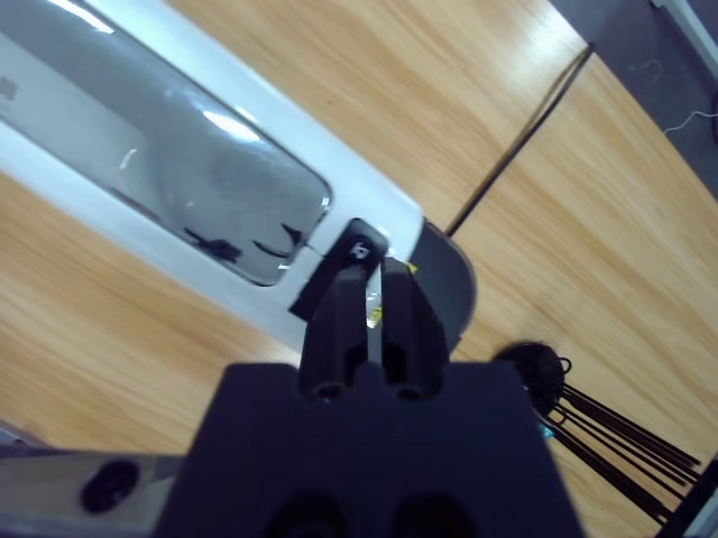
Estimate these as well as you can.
* **estimated depth of the point at [254, 181]:** 12.5 centimetres
* **range to the point at [25, 237]:** 29.6 centimetres
* **the point at [162, 308] range from camera:** 32.9 centimetres
* **the point at [173, 26] depth:** 12.4 centimetres
* **the point at [74, 19] observed depth:** 10.8 centimetres
